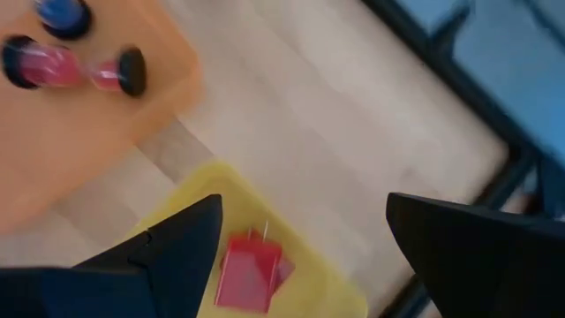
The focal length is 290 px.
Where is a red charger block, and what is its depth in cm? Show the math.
Pixel: (248, 277)
Opposite edges: (222, 268), (277, 280)
Apparent span = √((277 − 222)² + (280 − 268)²) = 56 px
Actual span ≈ 4.7 cm
Distance = focal length × actual span / apparent span = 290 × 4.7 / 56 = 24.3 cm
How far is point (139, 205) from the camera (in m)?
0.279
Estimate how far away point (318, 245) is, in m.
0.297
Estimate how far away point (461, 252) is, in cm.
7.0
